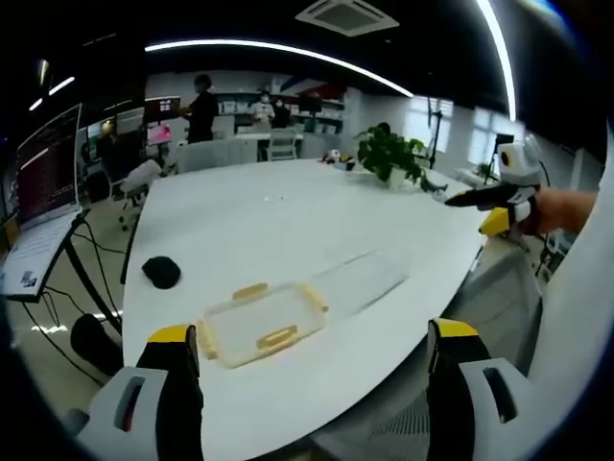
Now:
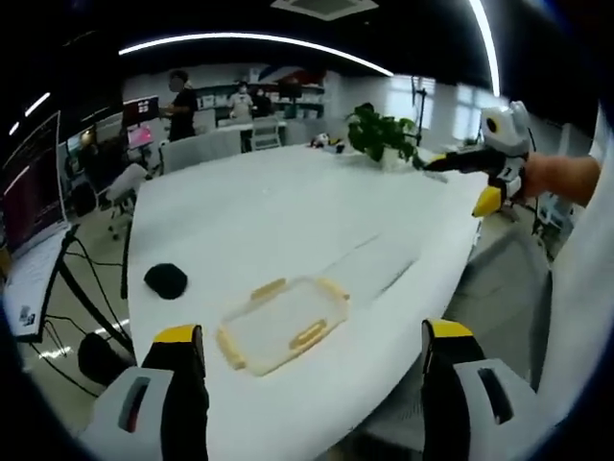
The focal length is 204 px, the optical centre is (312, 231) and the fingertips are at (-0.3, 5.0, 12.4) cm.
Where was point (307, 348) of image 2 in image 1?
[277, 349]
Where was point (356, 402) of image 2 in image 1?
[321, 407]
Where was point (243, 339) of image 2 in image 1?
[222, 333]
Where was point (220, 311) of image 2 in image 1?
[205, 305]
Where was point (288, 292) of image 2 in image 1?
[271, 296]
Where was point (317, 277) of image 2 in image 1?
[304, 283]
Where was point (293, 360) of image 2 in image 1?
[262, 359]
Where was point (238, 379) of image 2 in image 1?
[209, 368]
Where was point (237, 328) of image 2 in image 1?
[218, 322]
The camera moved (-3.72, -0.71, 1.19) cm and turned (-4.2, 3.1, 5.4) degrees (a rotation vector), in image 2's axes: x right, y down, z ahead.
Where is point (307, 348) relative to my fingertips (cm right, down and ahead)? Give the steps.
Same point in image 1: (277, 349)
Lens distortion: large, but it has little effect on this depth
With the camera's turn undone = (277, 349) rotated by (4.2, -3.1, -5.4) degrees = (277, 334)
Disparity in x = 277 - 307 = -30 px
Pixels from centre = 277 - 312 = -35 px
Depth = (focal length * move right - pixels from centre * move ahead) / disparity = (204 * (-3.72) - (-35) * 1.19) / (-30) = (-758.88 - (-41.65)) / (-30) = -717.23 / (-30) = 23.9 cm
Right of the camera ~ -0.6 cm
Down from the camera ~ 15.5 cm
Offset = (right, down, depth) - fingertips = (-0.6, 15.5, 23.9) - (-0.3, 5.0, 12.4) = (-0.3, 10.5, 11.5) cm
Is that point where the fingertips would close? no
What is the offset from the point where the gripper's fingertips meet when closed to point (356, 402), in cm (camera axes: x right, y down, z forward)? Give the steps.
Same point in image 1: (321, 407)
Lens distortion: too large to triangulate
Depth ~ 17.6 cm
Right of the camera ~ 5.3 cm
Down from the camera ~ 20.6 cm
Offset = (right, down, depth) - fingertips = (5.3, 20.6, 17.6) - (-0.3, 5.0, 12.4) = (5.6, 15.6, 5.2) cm
Is that point where the fingertips would close? no
